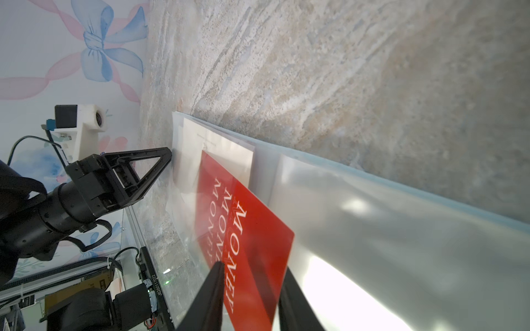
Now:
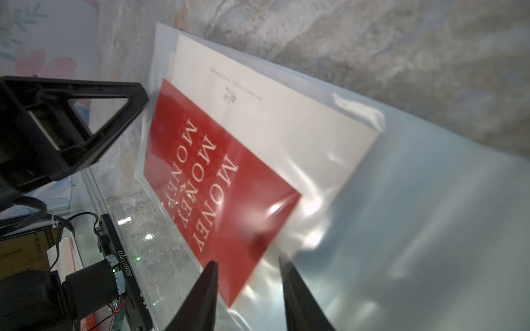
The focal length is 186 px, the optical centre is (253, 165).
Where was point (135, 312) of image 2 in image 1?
[164, 327]
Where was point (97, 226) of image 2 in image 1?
[138, 257]
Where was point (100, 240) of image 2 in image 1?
[140, 268]
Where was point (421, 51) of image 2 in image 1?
[268, 111]
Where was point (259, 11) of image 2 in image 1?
[211, 100]
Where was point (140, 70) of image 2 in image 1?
[162, 138]
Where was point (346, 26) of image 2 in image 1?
[243, 103]
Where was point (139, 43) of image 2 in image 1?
[161, 123]
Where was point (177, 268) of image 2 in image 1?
[188, 275]
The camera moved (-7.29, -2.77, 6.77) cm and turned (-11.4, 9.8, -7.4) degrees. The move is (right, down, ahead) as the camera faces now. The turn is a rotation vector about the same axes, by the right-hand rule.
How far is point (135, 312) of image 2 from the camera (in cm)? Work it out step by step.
Match in image 1: (164, 327)
Lens distortion: small, but non-square pixels can throw off triangulation
Depth by eye: about 27.1 cm
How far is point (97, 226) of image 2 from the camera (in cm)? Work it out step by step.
Match in image 1: (138, 257)
Lens distortion: small, but non-square pixels can throw off triangulation
Depth by eye: about 35.0 cm
